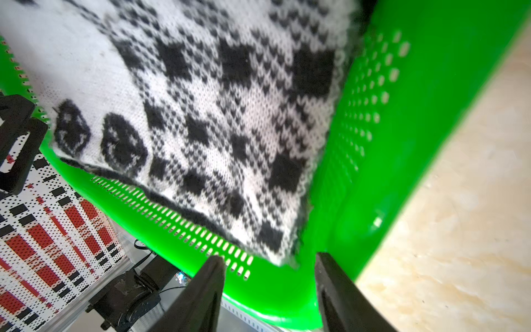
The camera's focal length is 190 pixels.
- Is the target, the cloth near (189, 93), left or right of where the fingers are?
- From what I can see, left.
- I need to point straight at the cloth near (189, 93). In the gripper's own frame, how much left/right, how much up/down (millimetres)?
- Go 57 mm left and 70 mm up.
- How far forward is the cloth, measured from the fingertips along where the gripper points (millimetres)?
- Roughly 82 mm.
